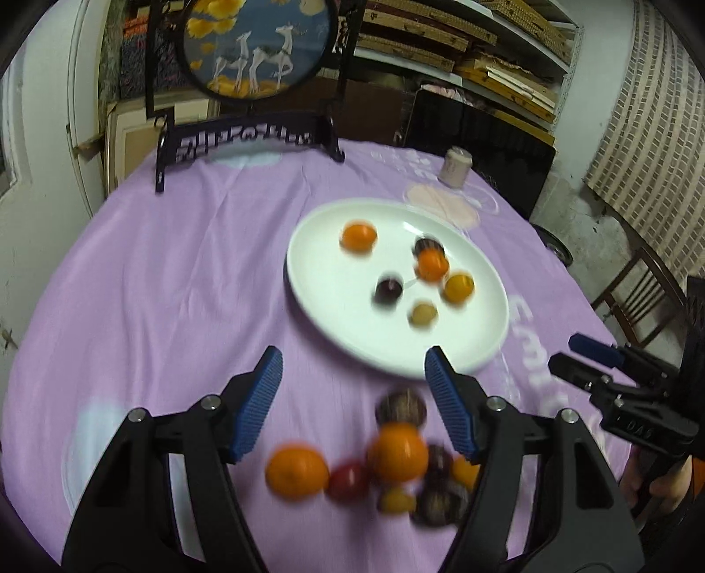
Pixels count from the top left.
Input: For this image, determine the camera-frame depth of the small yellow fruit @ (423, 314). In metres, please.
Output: Close to 0.256 m.
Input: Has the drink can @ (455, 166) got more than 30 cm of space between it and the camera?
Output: yes
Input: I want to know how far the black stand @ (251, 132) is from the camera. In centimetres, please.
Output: The camera is 45.7 cm from the black stand @ (251, 132).
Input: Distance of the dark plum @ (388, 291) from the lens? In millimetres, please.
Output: Roughly 264 mm from the viewpoint.
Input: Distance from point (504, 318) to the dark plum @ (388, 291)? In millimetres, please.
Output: Best guess: 136 mm.
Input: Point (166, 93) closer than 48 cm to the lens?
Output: no
